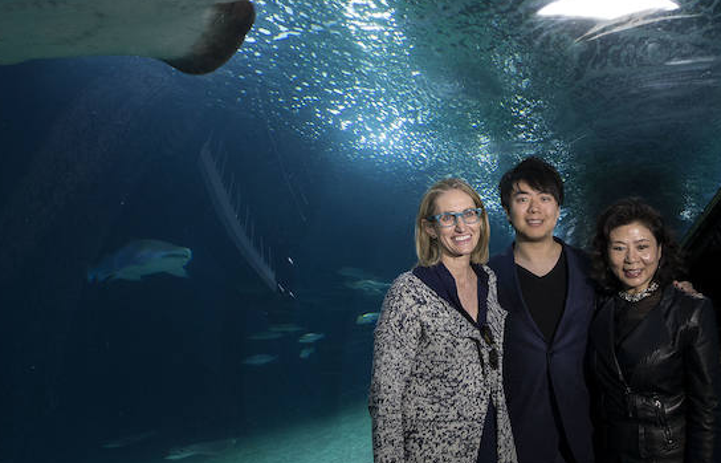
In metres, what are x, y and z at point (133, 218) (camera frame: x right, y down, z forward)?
(-7.32, -0.63, 15.94)

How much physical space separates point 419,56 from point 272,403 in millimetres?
14676

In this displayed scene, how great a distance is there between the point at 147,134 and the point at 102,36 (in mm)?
9449

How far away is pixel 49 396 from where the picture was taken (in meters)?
13.2

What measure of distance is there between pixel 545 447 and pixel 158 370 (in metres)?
17.0

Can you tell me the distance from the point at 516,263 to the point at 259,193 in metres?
15.9

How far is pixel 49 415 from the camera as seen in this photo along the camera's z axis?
14.9m

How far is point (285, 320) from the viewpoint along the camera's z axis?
18.0 metres

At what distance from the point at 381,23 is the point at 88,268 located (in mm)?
10778

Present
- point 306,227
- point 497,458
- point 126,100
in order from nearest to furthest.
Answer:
point 497,458
point 126,100
point 306,227

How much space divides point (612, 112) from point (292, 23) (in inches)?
264

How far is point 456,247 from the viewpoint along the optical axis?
1.61 metres

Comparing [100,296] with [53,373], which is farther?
[100,296]

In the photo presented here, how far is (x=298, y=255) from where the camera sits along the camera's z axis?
2096 cm

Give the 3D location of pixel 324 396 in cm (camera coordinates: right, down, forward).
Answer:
(-104, 660, 1785)

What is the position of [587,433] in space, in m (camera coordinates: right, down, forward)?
(1.01, 0.87, 1.63)

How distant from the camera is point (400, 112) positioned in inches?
360

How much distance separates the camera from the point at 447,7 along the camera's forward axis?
539 centimetres

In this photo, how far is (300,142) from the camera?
1344 cm

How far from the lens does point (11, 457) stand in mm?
12372

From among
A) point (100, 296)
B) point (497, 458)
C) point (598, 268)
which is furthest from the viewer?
point (100, 296)

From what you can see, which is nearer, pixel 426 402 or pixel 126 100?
pixel 426 402

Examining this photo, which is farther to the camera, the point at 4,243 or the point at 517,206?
the point at 4,243
